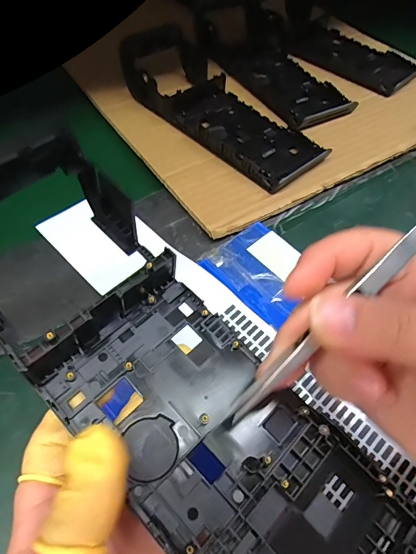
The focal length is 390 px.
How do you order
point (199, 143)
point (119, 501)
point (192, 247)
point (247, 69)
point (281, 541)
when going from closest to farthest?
point (119, 501) → point (281, 541) → point (192, 247) → point (199, 143) → point (247, 69)

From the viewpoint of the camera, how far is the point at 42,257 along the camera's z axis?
290mm

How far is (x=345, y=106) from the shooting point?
406 mm

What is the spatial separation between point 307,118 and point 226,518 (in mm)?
350

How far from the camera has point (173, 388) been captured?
0.161 m

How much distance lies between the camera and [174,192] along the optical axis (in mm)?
327

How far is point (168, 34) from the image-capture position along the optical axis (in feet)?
1.310

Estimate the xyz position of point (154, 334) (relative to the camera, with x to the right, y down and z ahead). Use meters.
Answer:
(-0.023, 0.025, 0.171)

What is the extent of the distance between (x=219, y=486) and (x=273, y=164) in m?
0.270

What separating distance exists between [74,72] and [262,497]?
17.53 inches

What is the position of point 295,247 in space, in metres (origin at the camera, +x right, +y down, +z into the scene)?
(0.068, -0.023, 0.308)

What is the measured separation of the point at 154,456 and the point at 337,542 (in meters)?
0.072

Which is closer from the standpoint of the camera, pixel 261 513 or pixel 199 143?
pixel 261 513

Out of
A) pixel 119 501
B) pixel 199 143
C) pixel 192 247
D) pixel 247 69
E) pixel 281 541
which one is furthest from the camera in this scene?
pixel 247 69

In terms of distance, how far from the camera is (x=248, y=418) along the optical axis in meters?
0.160

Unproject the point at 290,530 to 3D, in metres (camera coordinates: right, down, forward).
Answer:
(0.029, 0.090, 0.140)

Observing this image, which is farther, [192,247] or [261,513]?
[192,247]

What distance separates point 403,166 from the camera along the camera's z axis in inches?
14.85

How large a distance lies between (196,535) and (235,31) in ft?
1.594

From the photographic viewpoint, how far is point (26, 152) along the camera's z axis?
0.160 meters

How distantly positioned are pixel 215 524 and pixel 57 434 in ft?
0.220

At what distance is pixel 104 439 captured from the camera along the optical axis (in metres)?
0.119

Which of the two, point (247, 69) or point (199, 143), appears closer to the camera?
point (199, 143)
